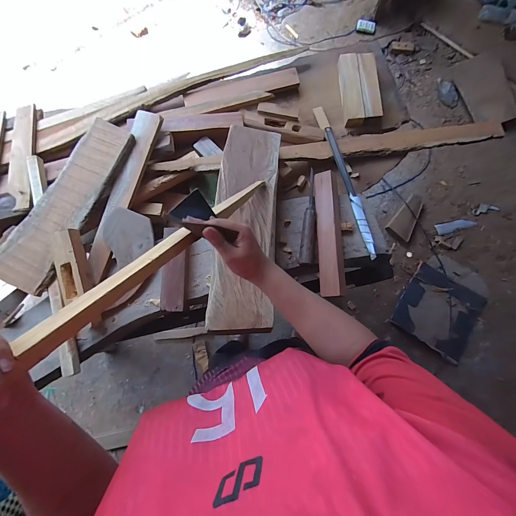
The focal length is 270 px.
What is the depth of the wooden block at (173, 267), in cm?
58.8
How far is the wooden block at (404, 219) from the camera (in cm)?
139.0
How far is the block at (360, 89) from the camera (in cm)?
73.2
